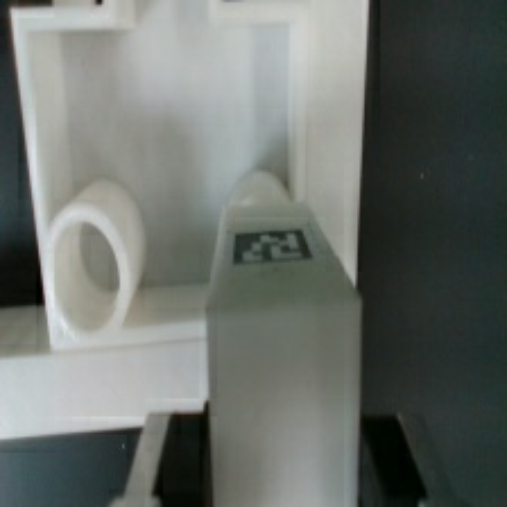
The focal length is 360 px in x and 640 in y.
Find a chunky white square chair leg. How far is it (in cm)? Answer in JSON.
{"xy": [284, 374], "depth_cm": 7.2}
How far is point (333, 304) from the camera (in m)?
0.071
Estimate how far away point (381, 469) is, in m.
0.075
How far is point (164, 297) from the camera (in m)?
0.166
